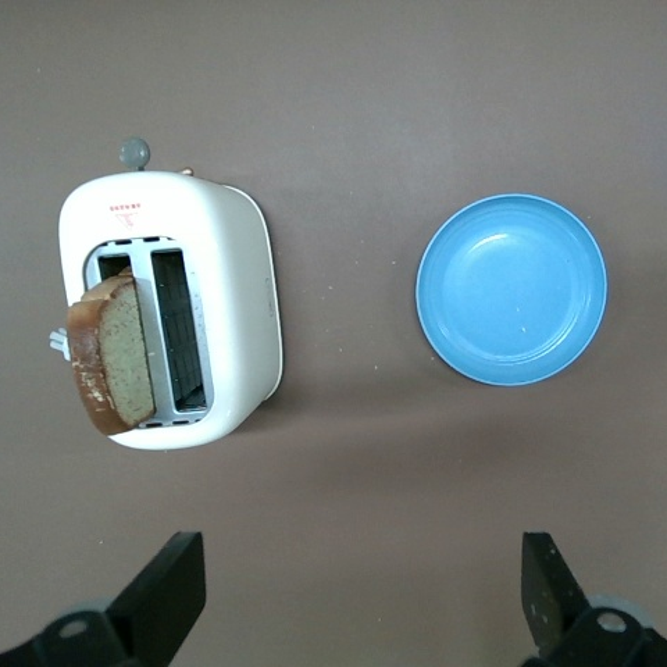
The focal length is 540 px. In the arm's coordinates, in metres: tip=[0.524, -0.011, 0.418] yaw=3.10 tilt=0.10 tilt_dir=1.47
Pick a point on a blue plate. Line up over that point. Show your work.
Blue plate: at (513, 278)
Spot straight below the gripper: (392, 322)
Offset right in the image ≈ 0.129 m
Offset up in the image ≈ 0.045 m
Image right, in the arm's axes = (cos(yaw), sin(yaw)) = (cos(3.10), sin(3.10)) = (-0.999, 0.042)
Image up, in the arm's axes = (-sin(yaw), cos(yaw)) = (-0.042, -0.999)
Move = offset right × image right + offset up × image up = 0.129 × (-0.999, 0.042) + 0.045 × (-0.042, -0.999) = (-0.131, -0.040) m
Goal = tip + move = (0.524, -0.011) + (-0.131, -0.040) = (0.393, -0.051) m
Distance to move = √((-0.131)² + (-0.040)²) = 0.137 m
Lined up already (within 0.02 m)? 0.137 ≥ 0.02, so no
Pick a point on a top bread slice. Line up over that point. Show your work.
Top bread slice: at (106, 334)
Spot straight below the gripper: (392, 322)
Offset right in the image ≈ -0.189 m
Offset up in the image ≈ 0.031 m (measured parallel to the ground, though from here the point appears below the landing spot)
Image right, in the arm's axes = (cos(yaw), sin(yaw)) = (cos(3.10), sin(3.10)) = (-0.999, 0.042)
Image up, in the arm's axes = (-sin(yaw), cos(yaw)) = (-0.042, -0.999)
Move = offset right × image right + offset up × image up = -0.189 × (-0.999, 0.042) + 0.031 × (-0.042, -0.999) = (0.188, -0.039) m
Goal = tip + move = (0.524, -0.011) + (0.188, -0.039) = (0.712, -0.050) m
Distance to move = √(0.188² + (-0.039)²) = 0.192 m
Lined up already (within 0.02 m)? 0.192 ≥ 0.02, so no
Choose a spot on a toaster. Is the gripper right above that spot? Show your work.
Toaster: at (189, 235)
Spot straight below the gripper: (392, 322)
Offset right in the image ≈ -0.150 m
Offset up in the image ≈ 0.096 m
Image right, in the arm's axes = (cos(yaw), sin(yaw)) = (cos(3.10), sin(3.10)) = (-0.999, 0.042)
Image up, in the arm's axes = (-sin(yaw), cos(yaw)) = (-0.042, -0.999)
Move = offset right × image right + offset up × image up = -0.150 × (-0.999, 0.042) + 0.096 × (-0.042, -0.999) = (0.146, -0.102) m
Goal = tip + move = (0.524, -0.011) + (0.146, -0.102) = (0.670, -0.113) m
Distance to move = √(0.146² + (-0.102)²) = 0.178 m
Lined up (within 0.02 m)? 0.178 ≥ 0.02, so no
